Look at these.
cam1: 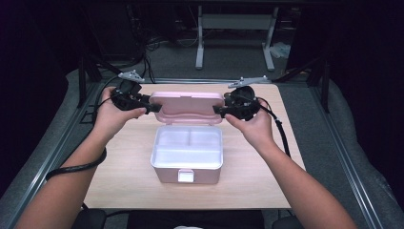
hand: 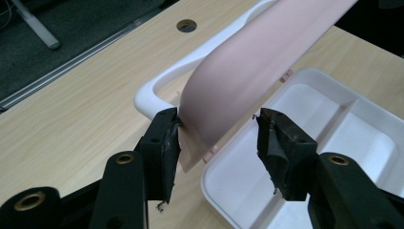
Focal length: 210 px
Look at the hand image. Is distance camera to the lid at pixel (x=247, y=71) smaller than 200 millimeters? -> Yes
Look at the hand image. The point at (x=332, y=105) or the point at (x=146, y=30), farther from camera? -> point at (x=146, y=30)
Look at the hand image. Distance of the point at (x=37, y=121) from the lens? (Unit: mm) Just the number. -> 375
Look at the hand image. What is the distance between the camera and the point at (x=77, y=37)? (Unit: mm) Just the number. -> 1407
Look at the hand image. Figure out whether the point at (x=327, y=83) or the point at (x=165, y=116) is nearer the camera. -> point at (x=165, y=116)
